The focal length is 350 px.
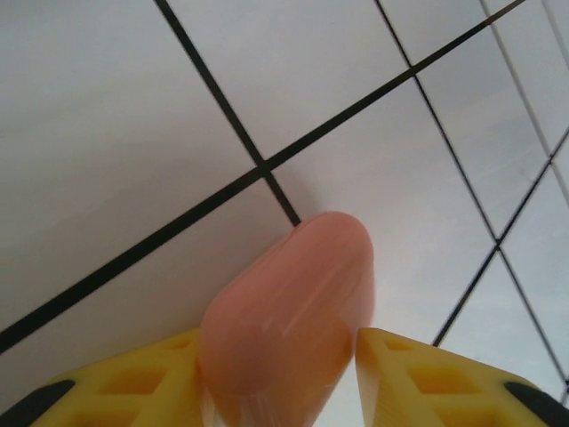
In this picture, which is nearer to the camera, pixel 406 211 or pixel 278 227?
pixel 278 227

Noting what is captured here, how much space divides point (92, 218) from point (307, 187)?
2.64 inches

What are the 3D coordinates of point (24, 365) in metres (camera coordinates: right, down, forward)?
(-0.056, 0.032, 0.075)

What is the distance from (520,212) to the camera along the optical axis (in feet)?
0.662

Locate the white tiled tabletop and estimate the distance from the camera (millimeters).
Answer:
(133, 107), 95 millimeters

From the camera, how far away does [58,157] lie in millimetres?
84

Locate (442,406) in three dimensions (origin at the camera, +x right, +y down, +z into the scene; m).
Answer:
(0.026, 0.031, 0.057)

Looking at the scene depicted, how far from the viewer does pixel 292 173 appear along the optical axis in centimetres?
11.9

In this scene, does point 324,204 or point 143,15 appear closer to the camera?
point 143,15

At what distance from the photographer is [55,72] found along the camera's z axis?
0.086 metres

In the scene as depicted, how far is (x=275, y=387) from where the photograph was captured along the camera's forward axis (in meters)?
0.075

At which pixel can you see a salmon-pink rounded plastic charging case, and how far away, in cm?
(293, 320), 7.8 cm

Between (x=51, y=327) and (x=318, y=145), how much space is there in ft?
0.315

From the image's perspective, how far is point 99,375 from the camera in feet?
0.216

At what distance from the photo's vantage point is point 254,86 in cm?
11.6

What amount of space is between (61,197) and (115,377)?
4.4 cm

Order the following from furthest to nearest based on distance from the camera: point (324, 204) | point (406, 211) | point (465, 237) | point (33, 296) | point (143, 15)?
point (465, 237), point (406, 211), point (324, 204), point (143, 15), point (33, 296)

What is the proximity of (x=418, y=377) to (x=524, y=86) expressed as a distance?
238 millimetres

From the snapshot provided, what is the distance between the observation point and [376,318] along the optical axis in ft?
0.430
